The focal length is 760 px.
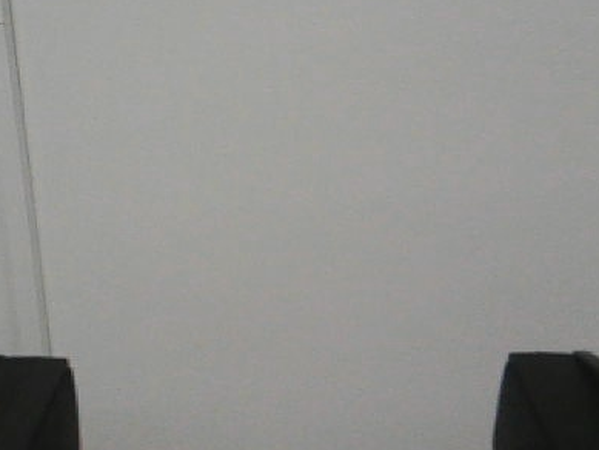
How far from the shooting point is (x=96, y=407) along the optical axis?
78.1cm

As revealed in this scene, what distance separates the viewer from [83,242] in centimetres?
75.0

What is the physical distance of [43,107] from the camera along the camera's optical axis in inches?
28.80

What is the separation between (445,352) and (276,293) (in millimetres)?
165

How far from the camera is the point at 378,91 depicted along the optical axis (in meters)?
0.673

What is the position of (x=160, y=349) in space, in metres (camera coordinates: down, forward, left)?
(0.123, 0.756, 0.137)

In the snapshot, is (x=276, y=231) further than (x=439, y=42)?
Yes

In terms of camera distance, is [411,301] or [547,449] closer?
[547,449]

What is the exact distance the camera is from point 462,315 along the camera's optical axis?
2.275ft

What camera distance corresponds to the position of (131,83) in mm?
712

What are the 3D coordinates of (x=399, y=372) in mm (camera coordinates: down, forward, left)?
(137, 714, -93)

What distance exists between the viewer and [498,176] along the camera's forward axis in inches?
26.25

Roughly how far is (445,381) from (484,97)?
0.852ft

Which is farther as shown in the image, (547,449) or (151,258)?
(151,258)

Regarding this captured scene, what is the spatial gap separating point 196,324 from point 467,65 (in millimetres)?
351

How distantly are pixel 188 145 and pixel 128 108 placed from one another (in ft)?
0.223

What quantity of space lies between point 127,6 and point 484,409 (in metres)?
0.494

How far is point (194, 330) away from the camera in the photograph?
746 mm

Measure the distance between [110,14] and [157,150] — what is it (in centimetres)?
13.3

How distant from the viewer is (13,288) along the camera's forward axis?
30.40 inches

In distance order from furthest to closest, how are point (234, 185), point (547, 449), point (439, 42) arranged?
point (234, 185) > point (439, 42) > point (547, 449)

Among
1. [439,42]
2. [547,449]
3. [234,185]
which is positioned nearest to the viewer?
[547,449]

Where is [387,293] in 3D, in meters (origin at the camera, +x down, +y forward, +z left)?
(0.063, 0.703, -0.081)
